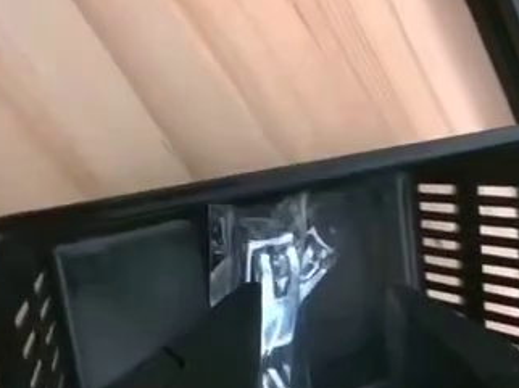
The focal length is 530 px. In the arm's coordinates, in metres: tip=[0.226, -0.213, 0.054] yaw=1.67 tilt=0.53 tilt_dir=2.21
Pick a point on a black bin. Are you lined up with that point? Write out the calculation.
Black bin: at (136, 295)
Going straight down, the gripper lands at: (228, 256)
Error right in the picture ≈ -0.027 m
Error up in the picture ≈ -0.010 m
Picture right, in the arm's axes = (cos(yaw), sin(yaw)) = (cos(1.67), sin(1.67)) = (-0.099, 0.995)
Picture up, in the arm's axes = (-sin(yaw), cos(yaw)) = (-0.995, -0.099)
Move = error right · picture right + error up · picture up = -0.027 · (-0.099, 0.995) + (-0.010) · (-0.995, -0.099) = (0.013, -0.026) m
Target = tip + move = (0.226, -0.213) + (0.013, -0.026) = (0.239, -0.239) m
Length of the move = √(0.013² + (-0.026)²) = 0.029 m
Lined up (within 0.02 m)? 0.029 ≥ 0.02, so no
